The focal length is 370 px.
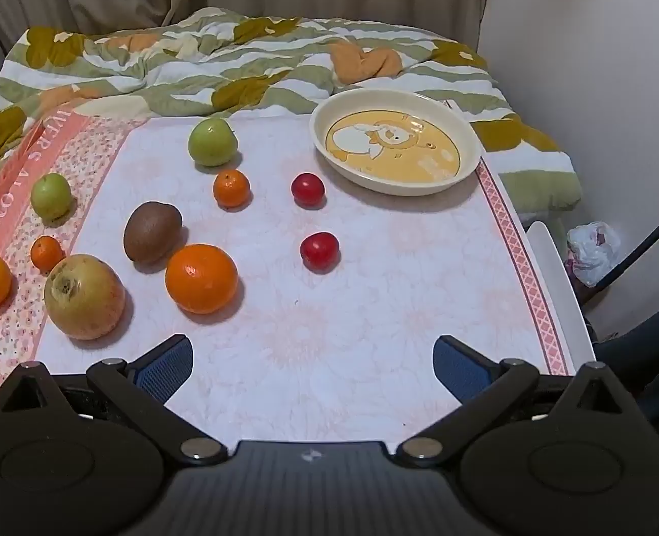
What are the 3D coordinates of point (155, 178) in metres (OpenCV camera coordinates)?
(-0.199, -0.102, 0.393)

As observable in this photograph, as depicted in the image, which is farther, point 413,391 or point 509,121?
point 509,121

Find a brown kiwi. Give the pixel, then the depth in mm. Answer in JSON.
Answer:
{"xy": [152, 232], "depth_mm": 305}

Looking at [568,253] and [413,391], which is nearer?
[413,391]

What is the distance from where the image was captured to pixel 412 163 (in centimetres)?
41.5

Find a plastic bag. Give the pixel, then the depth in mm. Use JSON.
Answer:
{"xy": [593, 252], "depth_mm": 704}

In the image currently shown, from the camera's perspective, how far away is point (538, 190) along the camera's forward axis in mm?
587

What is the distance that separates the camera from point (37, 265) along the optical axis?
296 millimetres

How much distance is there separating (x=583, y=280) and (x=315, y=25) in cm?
110.5

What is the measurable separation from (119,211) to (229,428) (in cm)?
26.1

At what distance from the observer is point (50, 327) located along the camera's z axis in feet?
0.910

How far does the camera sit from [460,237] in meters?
0.360

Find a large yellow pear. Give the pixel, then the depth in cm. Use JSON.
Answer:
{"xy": [83, 296], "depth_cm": 24.3}

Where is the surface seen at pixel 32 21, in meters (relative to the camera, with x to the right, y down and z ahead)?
(-1.267, -1.046, 0.966)

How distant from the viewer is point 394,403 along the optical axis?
26.4 centimetres

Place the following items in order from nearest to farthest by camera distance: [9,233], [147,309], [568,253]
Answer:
[147,309]
[9,233]
[568,253]

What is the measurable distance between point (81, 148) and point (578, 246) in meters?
0.967

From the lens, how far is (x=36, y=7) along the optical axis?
3.026 feet

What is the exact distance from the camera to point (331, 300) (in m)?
0.314

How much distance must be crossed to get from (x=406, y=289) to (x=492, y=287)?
0.276 feet
